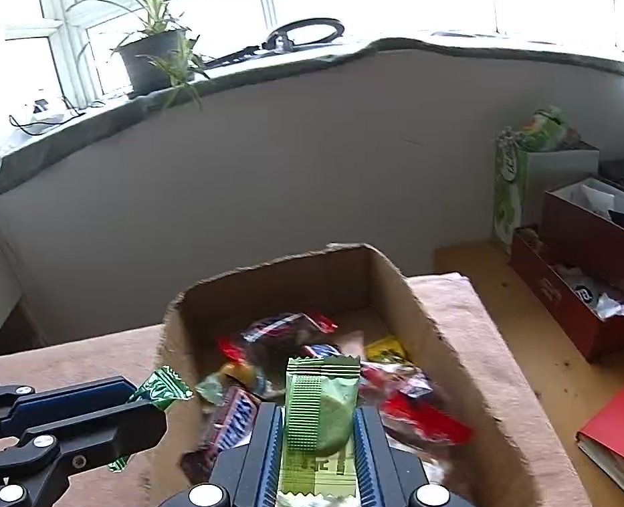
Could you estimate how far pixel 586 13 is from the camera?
4.252ft

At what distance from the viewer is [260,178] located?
0.77 m

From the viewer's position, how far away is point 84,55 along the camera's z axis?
48.58 inches

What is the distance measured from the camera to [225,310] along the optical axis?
33.3 centimetres

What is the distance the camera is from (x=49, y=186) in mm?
712

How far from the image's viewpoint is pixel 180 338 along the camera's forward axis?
298mm

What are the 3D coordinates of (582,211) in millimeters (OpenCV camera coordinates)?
(441, -85, 573)

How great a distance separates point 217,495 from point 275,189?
735 millimetres

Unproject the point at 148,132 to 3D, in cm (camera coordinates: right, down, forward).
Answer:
(-29.8, -23.0, 69.8)

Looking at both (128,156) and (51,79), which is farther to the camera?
(51,79)

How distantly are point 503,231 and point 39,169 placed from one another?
3.206 feet

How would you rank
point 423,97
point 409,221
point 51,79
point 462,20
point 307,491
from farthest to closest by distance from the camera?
point 462,20
point 51,79
point 409,221
point 423,97
point 307,491

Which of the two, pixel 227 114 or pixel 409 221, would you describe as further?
pixel 409 221

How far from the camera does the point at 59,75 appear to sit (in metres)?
1.20

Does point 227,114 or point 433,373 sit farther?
point 227,114

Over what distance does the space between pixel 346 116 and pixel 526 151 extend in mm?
341

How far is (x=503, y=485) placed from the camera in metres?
0.16

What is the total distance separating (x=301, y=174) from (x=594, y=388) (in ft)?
2.07

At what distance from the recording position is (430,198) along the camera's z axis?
0.83 meters

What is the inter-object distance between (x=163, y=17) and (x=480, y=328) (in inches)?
30.42

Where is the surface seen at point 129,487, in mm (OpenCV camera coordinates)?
(-129, 158, 232)

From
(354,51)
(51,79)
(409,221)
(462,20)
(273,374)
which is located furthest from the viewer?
(462,20)
